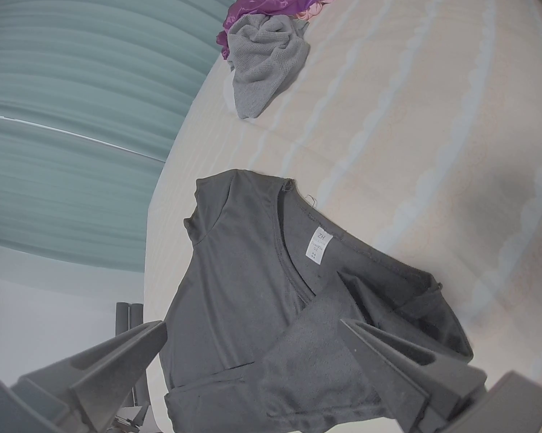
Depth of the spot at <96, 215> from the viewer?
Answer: Depth: 138.9 cm.
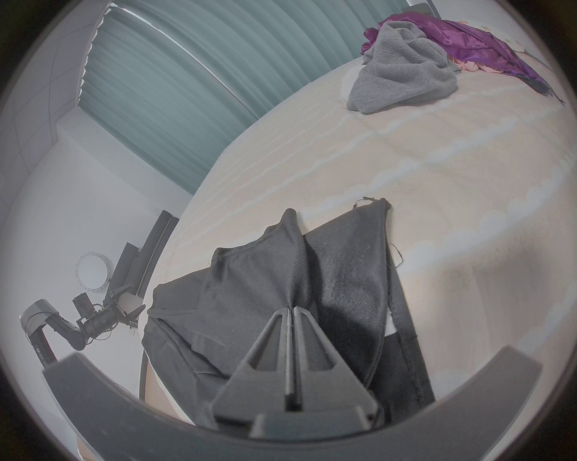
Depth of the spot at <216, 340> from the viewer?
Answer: Depth: 14.4 cm.
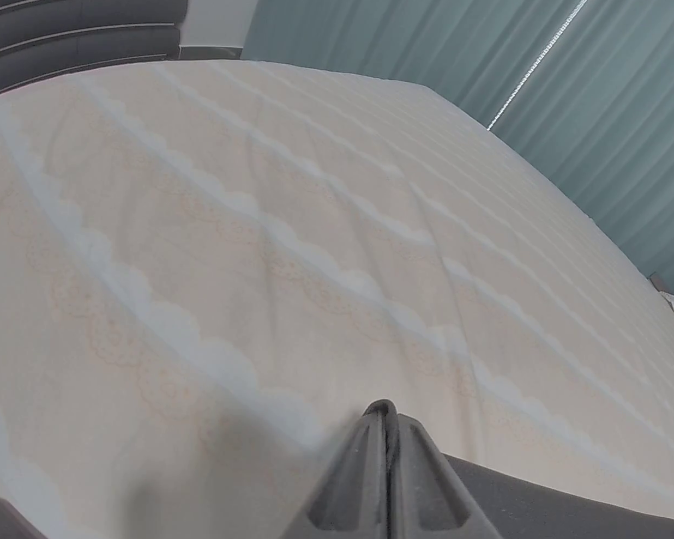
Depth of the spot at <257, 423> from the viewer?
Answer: Depth: 9.3 cm.
